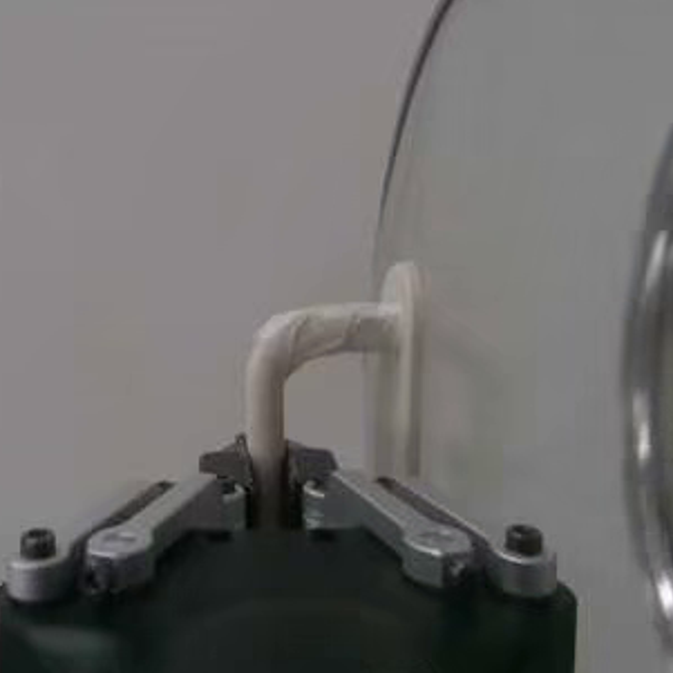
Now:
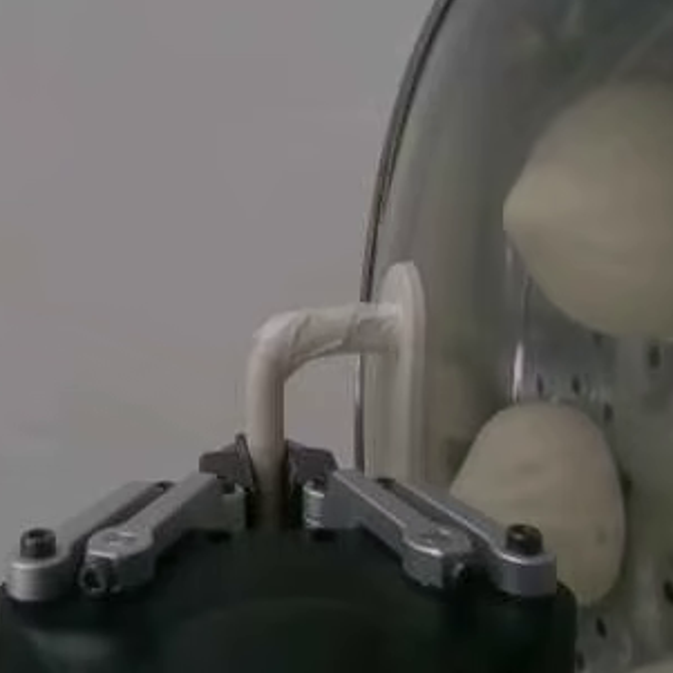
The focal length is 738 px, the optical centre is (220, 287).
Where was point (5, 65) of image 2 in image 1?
[268, 37]
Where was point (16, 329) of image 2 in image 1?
[257, 274]
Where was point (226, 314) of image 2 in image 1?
[453, 279]
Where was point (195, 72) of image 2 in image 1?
[440, 53]
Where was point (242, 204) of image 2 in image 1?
[476, 178]
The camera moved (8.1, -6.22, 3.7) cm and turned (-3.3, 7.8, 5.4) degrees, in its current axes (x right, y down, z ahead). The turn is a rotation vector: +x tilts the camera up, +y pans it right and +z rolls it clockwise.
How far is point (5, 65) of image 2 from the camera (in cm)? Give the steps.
Same point in image 1: (268, 37)
Lens distortion: small
With the camera's turn undone = (268, 37) rotated by (3.3, -7.8, -5.4) degrees = (141, -11)
Disparity in x = 141 - 5 = 136 px
Pixels from centre = 141 - 220 = -79 px
Depth = (focal length · move right - pixels from centre · move ahead) / disparity = (738 · 8.1 - (-79) · 3.7) / 136 = (5977.8 - (-292.3)) / 136 = 6270.1 / 136 = 46.1 cm
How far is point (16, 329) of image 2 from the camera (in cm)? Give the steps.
Same point in image 1: (257, 274)
Lens distortion: small
With the camera's turn undone = (257, 274) rotated by (3.3, -7.8, -5.4) degrees = (153, 233)
Disparity in x = 153 - 16 = 137 px
Pixels from centre = 153 - 220 = -67 px
Depth = (focal length · move right - pixels from centre · move ahead) / disparity = (738 · 8.1 - (-67) · 3.7) / 137 = (5977.8 - (-247.9)) / 137 = 6225.7 / 137 = 45.4 cm
